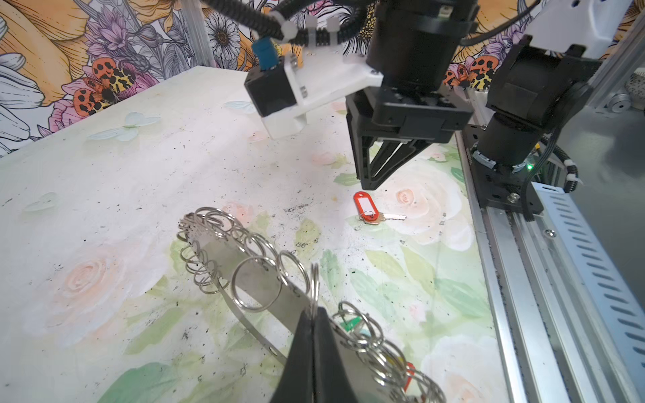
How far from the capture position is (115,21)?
50.6 cm

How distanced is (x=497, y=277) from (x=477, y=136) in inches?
9.94

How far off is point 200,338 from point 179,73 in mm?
742

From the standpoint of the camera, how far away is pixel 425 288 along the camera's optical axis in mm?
220

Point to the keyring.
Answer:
[366, 207]

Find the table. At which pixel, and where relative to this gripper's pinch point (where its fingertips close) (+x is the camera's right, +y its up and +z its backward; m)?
(104,175), offset (-0.310, 0.077, -0.241)

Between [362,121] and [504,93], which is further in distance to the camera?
[504,93]

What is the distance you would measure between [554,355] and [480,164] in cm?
23.0

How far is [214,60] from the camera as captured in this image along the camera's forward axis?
748mm

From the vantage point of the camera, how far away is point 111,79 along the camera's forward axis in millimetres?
522

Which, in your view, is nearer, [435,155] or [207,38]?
[435,155]

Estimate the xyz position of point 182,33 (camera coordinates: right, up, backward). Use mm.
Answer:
(-388, 442, -667)

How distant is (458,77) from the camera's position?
1.871ft

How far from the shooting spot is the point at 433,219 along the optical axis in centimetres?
28.1

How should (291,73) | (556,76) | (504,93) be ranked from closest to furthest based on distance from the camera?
(291,73) < (556,76) < (504,93)

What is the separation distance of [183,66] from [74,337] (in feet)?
2.364

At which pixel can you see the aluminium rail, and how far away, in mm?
[523,279], 230 mm

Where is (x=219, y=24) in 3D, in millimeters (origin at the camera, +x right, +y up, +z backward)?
(-281, 471, -673)

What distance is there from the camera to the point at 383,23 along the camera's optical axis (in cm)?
14.5

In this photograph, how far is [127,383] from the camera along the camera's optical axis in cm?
17.0
